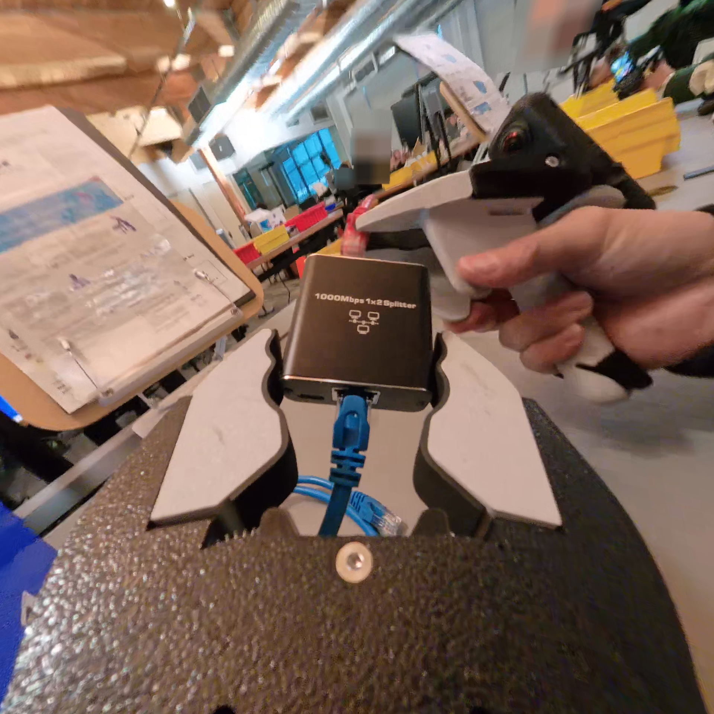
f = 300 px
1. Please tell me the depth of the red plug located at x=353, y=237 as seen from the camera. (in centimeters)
14.9 cm
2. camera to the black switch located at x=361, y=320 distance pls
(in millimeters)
112 mm
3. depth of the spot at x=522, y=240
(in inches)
5.3 in
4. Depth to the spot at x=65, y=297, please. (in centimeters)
39.3 cm
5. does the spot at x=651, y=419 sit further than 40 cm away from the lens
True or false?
False
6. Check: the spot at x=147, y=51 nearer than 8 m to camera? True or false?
True
